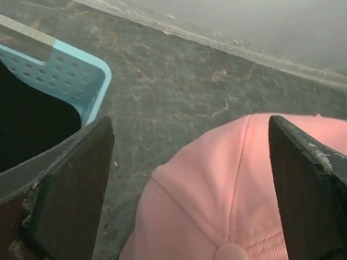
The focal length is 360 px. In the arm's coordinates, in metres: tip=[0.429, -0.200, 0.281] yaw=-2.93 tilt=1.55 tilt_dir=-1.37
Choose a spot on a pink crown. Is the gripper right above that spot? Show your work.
Pink crown: pixel (254, 227)
Going straight down, the gripper lands at: (65, 255)
Error right in the image ≈ 0.053 m
Error up in the image ≈ -0.025 m (measured parallel to the ground, though from here the point appears above the landing spot)
Image right, in the arm's axes = (cos(yaw), sin(yaw)) = (cos(-2.93), sin(-2.93)) = (-0.978, -0.210)
Image up, in the arm's axes = (-sin(yaw), cos(yaw)) = (0.210, -0.978)
Move = error right × image right + error up × image up = 0.053 × (-0.978, -0.210) + (-0.025) × (0.210, -0.978) = (-0.057, 0.013) m
Goal = tip + move = (0.429, -0.200) + (-0.057, 0.013) = (0.372, -0.187) m
Distance to move = √((-0.057)² + 0.013²) = 0.058 m
Lined up (within 0.02 m)? 0.058 ≥ 0.02, so no
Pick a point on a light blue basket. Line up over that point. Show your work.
Light blue basket: pixel (78, 74)
Going straight down, the gripper lands at: (65, 255)
Error right in the image ≈ -0.031 m (measured parallel to the ground, though from here the point appears right of the landing spot)
Error up in the image ≈ 0.160 m
Image right, in the arm's axes = (cos(yaw), sin(yaw)) = (cos(-2.93), sin(-2.93)) = (-0.978, -0.210)
Image up, in the arm's axes = (-sin(yaw), cos(yaw)) = (0.210, -0.978)
Move = error right × image right + error up × image up = -0.031 × (-0.978, -0.210) + 0.160 × (0.210, -0.978) = (0.064, -0.150) m
Goal = tip + move = (0.429, -0.200) + (0.064, -0.150) = (0.493, -0.350) m
Distance to move = √(0.064² + (-0.150)²) = 0.163 m
Lined up before the move (within 0.02 m)? 0.163 ≥ 0.02, so no
